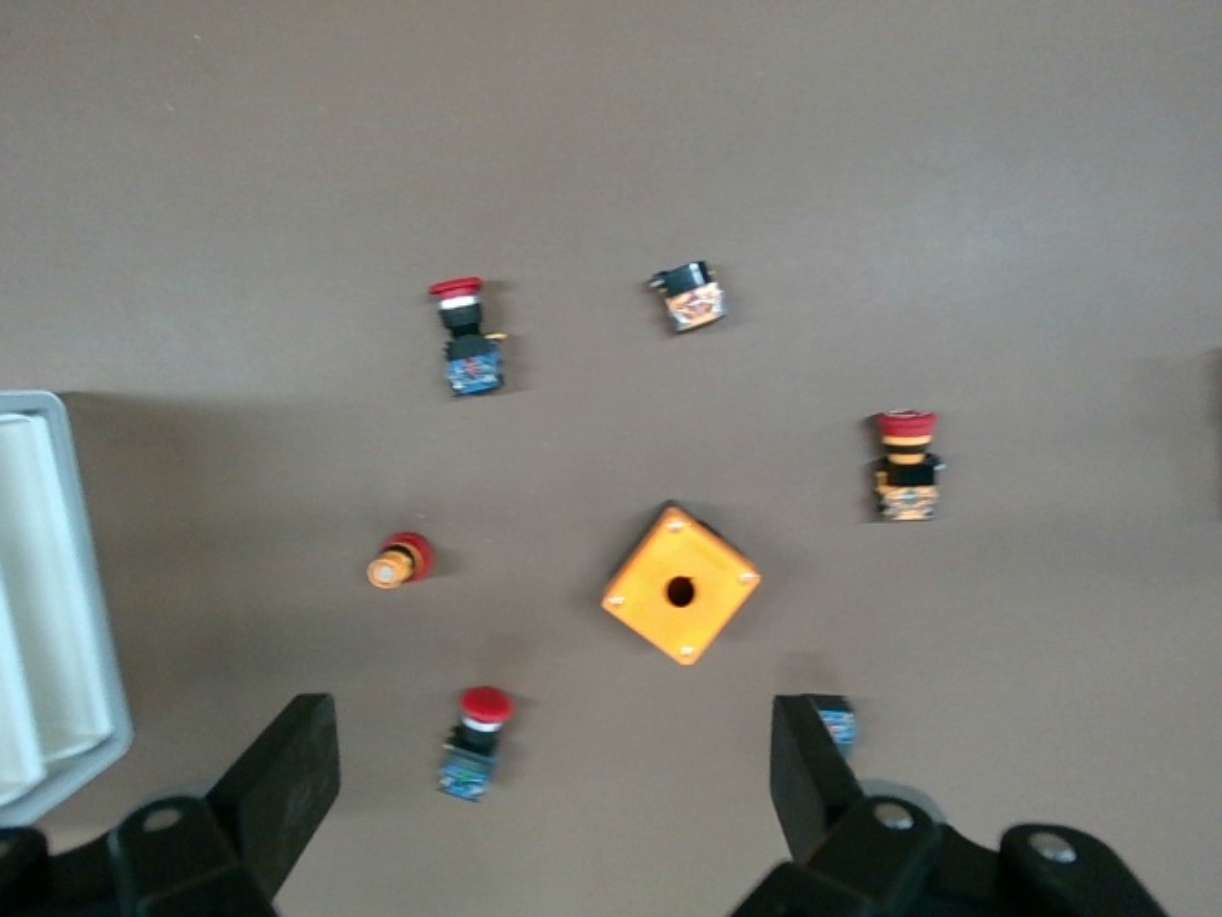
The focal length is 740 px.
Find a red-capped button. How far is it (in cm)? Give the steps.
Position in the image: (485, 705)
Endpoints: (461, 704), (512, 704)
Size in pixels = 512 - 461 = 51 px
Actual size ≈ 3.8 cm
Distance from the camera = focal length * actual size / size in pixels = 740 * 3.8 / 51 = 55.1 cm
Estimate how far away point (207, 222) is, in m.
0.526
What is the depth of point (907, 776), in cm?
56.8
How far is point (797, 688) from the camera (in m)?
0.561
